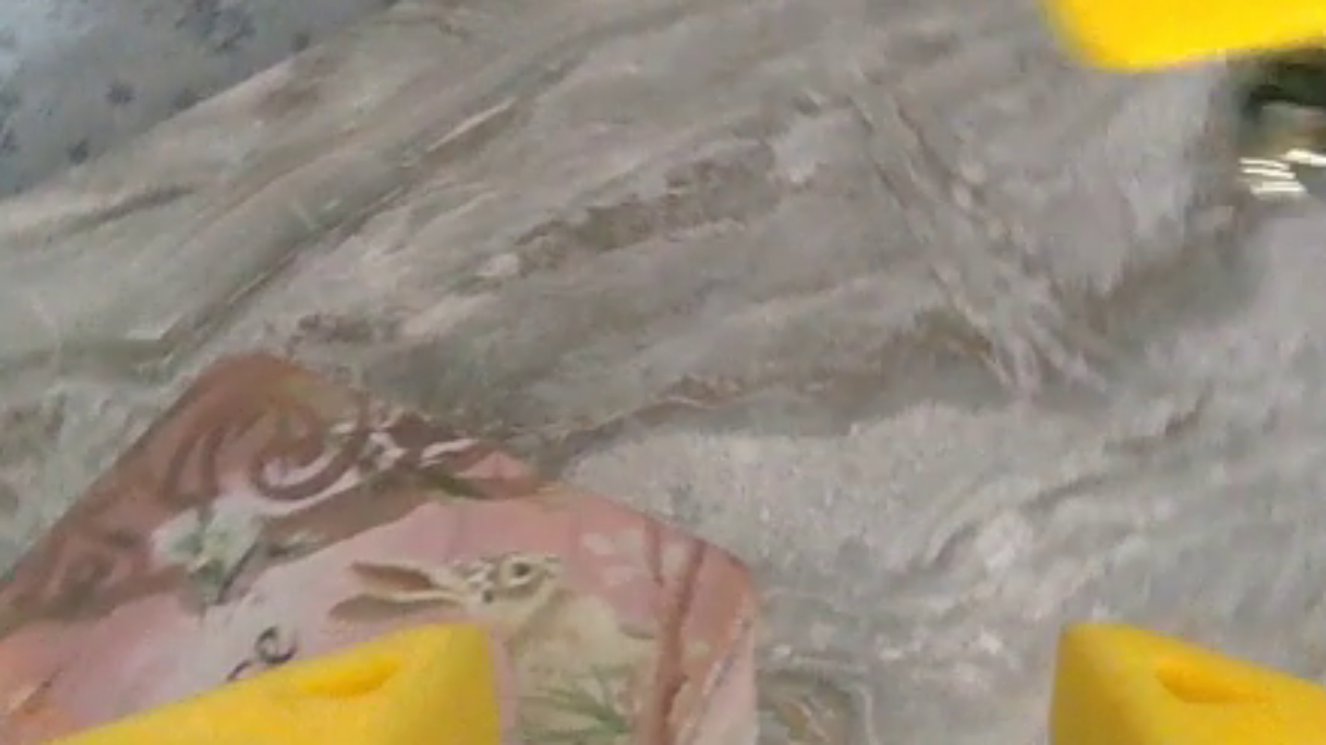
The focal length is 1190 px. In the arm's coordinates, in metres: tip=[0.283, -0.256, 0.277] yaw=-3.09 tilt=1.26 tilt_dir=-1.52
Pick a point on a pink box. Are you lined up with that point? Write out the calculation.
Pink box: at (379, 561)
Spot straight below the gripper: below the image
Offset right in the image ≈ -0.098 m
Offset up in the image ≈ 0.118 m
Image right, in the arm's axes = (cos(yaw), sin(yaw)) = (cos(-3.09), sin(-3.09)) = (-0.999, -0.052)
Image up, in the arm's axes = (-sin(yaw), cos(yaw)) = (0.052, -0.999)
Move = offset right * image right + offset up * image up = -0.098 * (-0.999, -0.052) + 0.118 * (0.052, -0.999) = (0.104, -0.113) m
New position = tip + move = (0.283, -0.256) + (0.104, -0.113) = (0.387, -0.369) m
Distance to move = sqrt(0.104^2 + (-0.113)^2) = 0.154 m
Lined up (within 0.02 m)? 0.154 >= 0.02, so no
